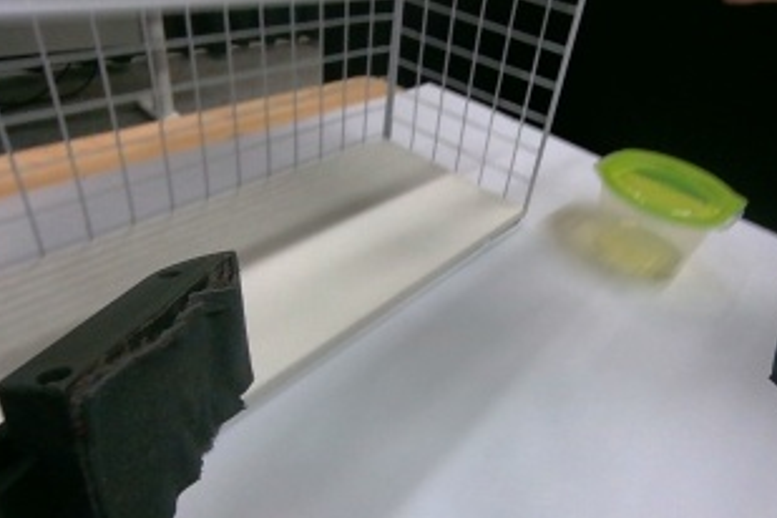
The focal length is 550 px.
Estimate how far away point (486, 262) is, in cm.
39.7
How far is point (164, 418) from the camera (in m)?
0.07
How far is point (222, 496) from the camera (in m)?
0.23
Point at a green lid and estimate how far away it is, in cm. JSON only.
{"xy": [665, 187], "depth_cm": 41.5}
